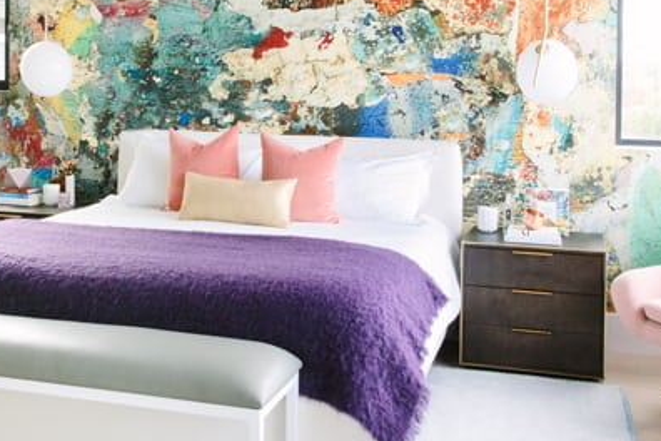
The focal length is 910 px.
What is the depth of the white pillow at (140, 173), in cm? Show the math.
Endpoints: (147, 129), (141, 207)
Real span ≈ 39.5 cm
Span in pixels = sqrt((147 - 141)^2 + (207 - 129)^2) = 78 px
Distance from the camera = focal length * real span / span in pixels = 910 * 39.5 / 78 = 460.8 cm
